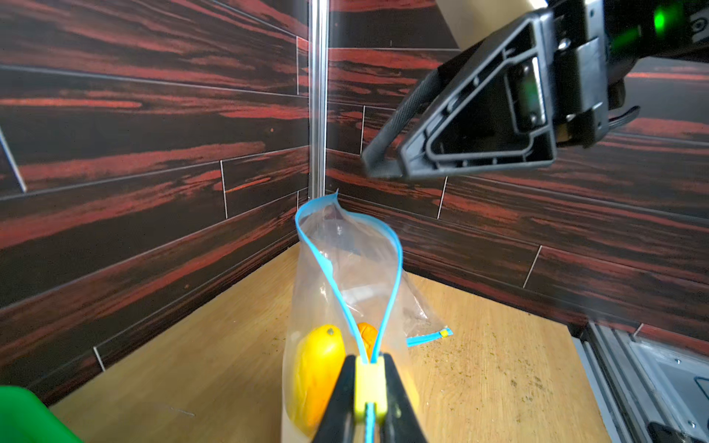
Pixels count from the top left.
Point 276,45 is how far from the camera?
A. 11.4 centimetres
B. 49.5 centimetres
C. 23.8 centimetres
B
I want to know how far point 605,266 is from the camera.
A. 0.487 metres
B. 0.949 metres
A
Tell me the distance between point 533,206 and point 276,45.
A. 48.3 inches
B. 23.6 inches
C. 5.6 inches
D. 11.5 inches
B
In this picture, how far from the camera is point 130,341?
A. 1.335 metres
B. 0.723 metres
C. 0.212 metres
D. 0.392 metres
D
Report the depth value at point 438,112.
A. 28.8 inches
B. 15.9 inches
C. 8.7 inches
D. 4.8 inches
D
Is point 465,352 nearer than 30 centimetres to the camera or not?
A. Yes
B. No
B
